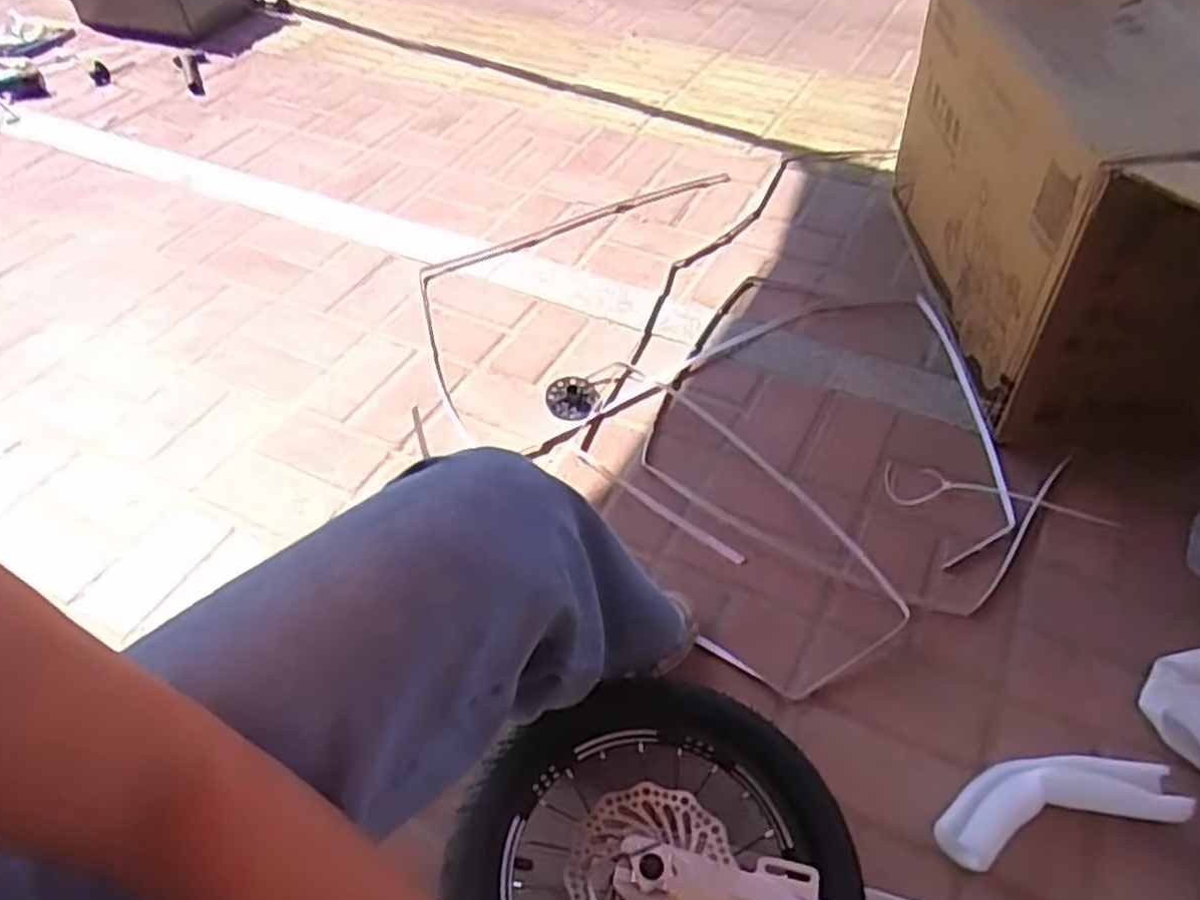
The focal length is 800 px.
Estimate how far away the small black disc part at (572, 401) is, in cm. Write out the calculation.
Endpoints: (544, 398), (600, 398)
True size ≈ 8.2 cm
Size in the image = 600 - 544 = 56 px
Depth = focal length * true size / size in the image = 800 * 8.2 / 56 = 117.1 cm
